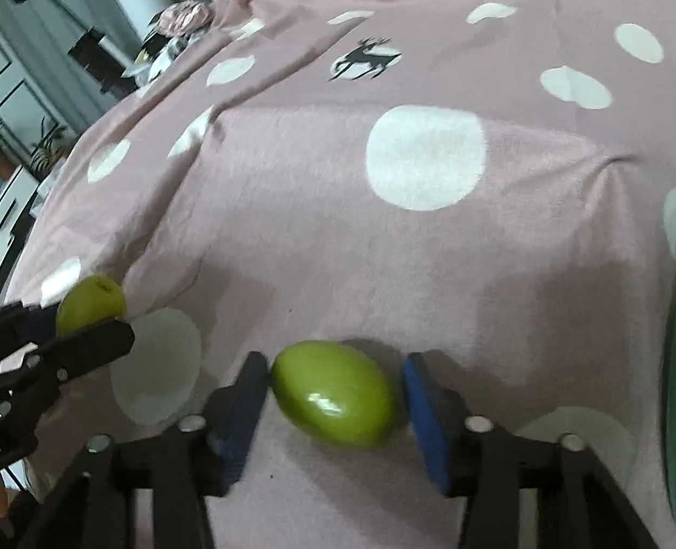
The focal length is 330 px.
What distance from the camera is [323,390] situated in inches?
3.80

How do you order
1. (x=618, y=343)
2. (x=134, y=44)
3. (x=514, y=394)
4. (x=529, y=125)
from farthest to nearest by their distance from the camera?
(x=134, y=44)
(x=529, y=125)
(x=514, y=394)
(x=618, y=343)

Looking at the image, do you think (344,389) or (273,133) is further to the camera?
(273,133)

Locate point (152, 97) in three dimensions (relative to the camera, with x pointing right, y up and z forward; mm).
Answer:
(-258, 248, 359)

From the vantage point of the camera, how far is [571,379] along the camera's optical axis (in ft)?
0.312

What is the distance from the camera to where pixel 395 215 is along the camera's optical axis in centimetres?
17.2

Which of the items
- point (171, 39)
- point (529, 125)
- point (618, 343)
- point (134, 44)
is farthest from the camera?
point (134, 44)

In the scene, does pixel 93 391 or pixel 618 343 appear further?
pixel 93 391

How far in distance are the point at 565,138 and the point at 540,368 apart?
0.388 feet

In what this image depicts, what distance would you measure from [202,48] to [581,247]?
21.71 inches

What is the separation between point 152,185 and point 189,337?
0.385 ft

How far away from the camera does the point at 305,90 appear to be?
0.259m

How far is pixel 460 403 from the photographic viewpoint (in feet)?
0.283

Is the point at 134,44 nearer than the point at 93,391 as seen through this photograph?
No

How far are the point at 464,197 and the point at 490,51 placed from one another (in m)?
0.203

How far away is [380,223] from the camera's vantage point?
172 millimetres

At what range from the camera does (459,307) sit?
0.137 metres

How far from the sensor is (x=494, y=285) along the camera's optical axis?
0.137 m

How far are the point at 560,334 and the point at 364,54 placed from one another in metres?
0.308

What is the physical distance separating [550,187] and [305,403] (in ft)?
0.472

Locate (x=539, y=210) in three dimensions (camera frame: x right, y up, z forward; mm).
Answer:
(97, 31, 135)

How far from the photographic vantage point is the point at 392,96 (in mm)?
225

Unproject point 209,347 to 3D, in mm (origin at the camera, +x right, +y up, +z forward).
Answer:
(-67, -38, 160)
